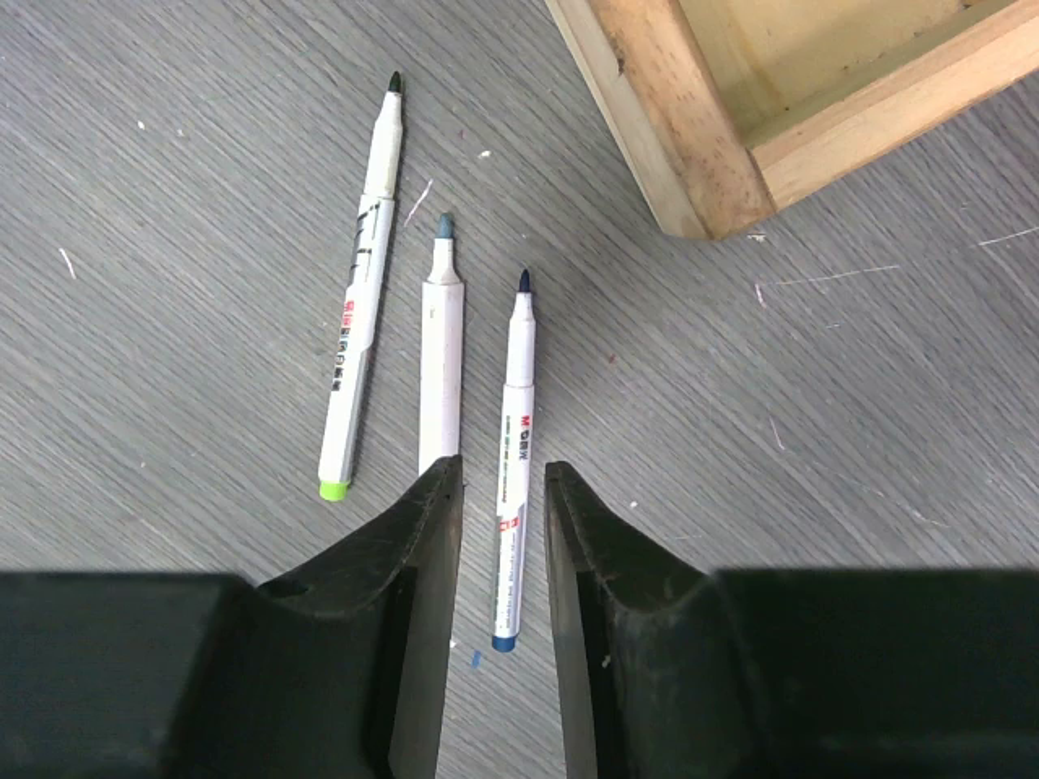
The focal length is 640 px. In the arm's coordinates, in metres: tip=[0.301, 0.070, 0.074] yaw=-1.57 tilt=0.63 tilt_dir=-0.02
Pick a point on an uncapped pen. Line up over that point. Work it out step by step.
Uncapped pen: at (517, 408)
Spot straight below the gripper: (502, 409)
Error right in the image ≈ 0.005 m
Error up in the image ≈ 0.001 m
Image right, in the arm's axes = (cos(yaw), sin(yaw)) = (cos(-1.57), sin(-1.57)) = (0.001, -1.000)
Image up, in the arm's axes = (-sin(yaw), cos(yaw)) = (1.000, 0.001)
Move = error right · image right + error up · image up = 0.005 · (0.001, -1.000) + 0.001 · (1.000, 0.001) = (0.001, -0.005) m
New position = tip + move = (0.301, 0.070) + (0.001, -0.005) = (0.302, 0.065) m
Length of the move = √(0.001² + (-0.005)²) = 0.005 m
Lined up already (within 0.02 m)? 0.005 < 0.02, so yes
